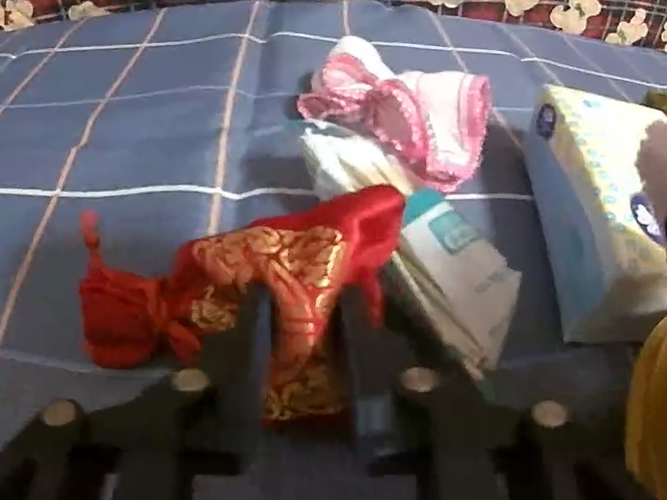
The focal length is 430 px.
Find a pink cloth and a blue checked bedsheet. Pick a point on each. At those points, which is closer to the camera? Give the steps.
Pink cloth: at (431, 118), depth ~ 18.9 cm
Blue checked bedsheet: at (97, 118), depth ~ 24.9 cm
Depths: 18.9 < 24.9
Closer: pink cloth
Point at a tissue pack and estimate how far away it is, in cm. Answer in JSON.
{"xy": [605, 240], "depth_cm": 12.8}
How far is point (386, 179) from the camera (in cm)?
16.2
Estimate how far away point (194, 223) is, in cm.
18.7
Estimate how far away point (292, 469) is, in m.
0.114
